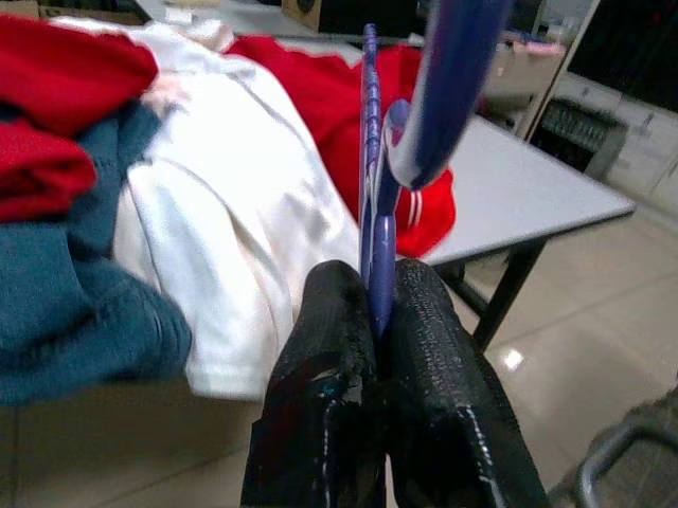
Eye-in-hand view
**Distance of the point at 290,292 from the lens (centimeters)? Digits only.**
26.8

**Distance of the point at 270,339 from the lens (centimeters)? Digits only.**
25.1

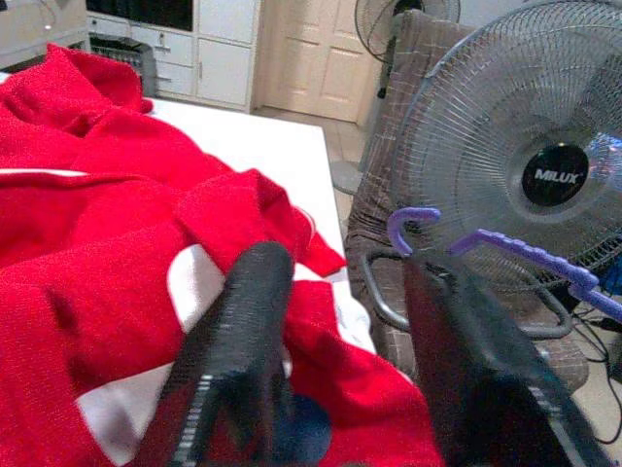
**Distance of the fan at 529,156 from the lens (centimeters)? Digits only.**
58.0

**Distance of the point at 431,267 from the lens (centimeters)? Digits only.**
8.4

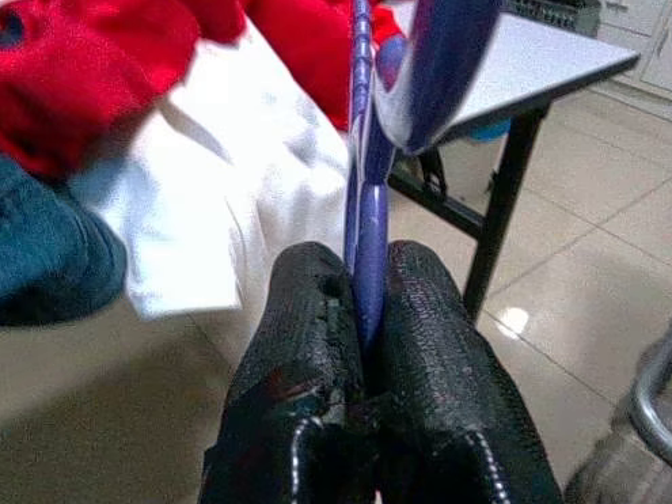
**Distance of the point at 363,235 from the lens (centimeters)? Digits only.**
8.2

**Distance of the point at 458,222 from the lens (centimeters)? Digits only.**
77.6

